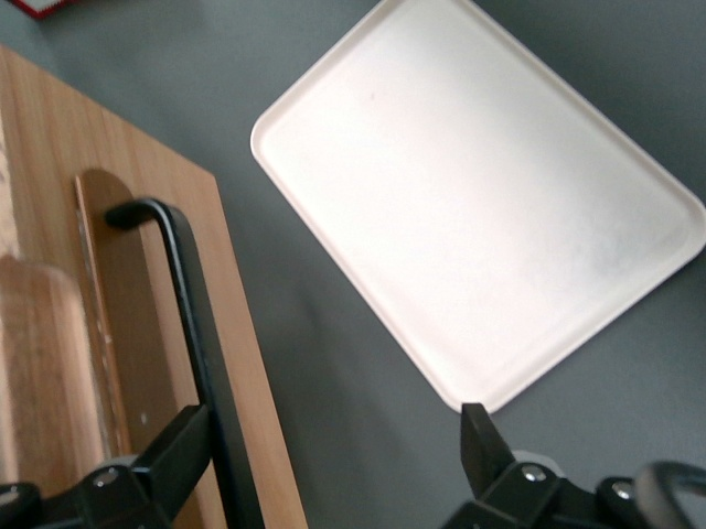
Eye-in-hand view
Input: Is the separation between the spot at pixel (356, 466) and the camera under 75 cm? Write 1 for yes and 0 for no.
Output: 1
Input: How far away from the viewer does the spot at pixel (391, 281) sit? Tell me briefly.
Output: The camera is 41.9 cm from the spot at pixel (391, 281).
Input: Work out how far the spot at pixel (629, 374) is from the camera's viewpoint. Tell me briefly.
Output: I'd say 35.5 cm.
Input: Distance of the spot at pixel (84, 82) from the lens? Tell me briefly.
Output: Depth: 55.4 cm.
